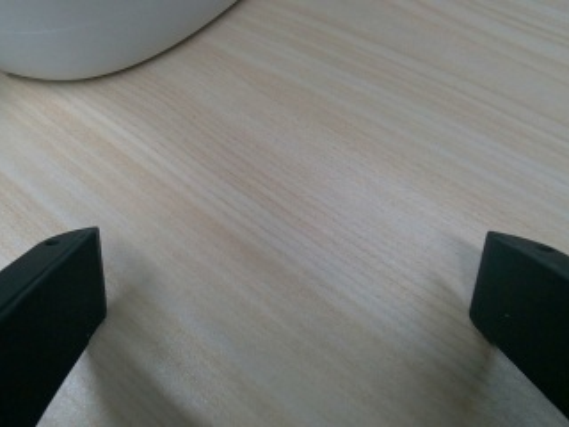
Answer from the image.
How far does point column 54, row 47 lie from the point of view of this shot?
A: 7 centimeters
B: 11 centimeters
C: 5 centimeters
B: 11 centimeters
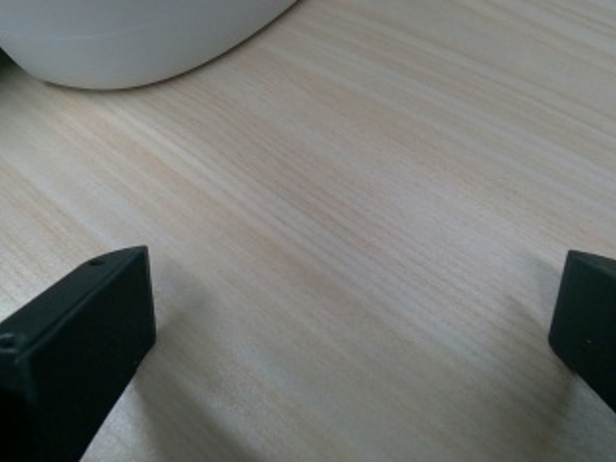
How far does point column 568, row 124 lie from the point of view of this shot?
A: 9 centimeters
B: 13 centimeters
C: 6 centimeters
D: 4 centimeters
B: 13 centimeters
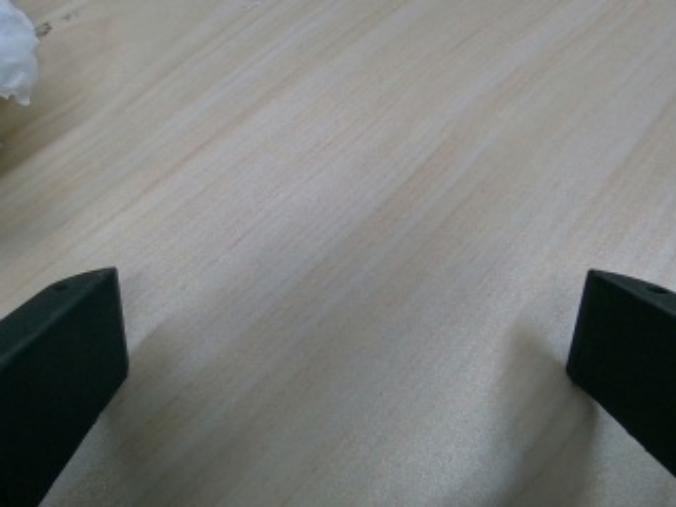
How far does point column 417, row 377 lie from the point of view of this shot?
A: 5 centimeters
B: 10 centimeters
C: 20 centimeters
B: 10 centimeters
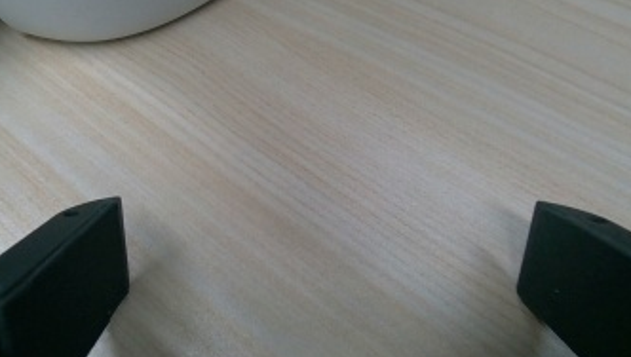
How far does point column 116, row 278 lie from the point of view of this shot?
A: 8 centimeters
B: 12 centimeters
A: 8 centimeters
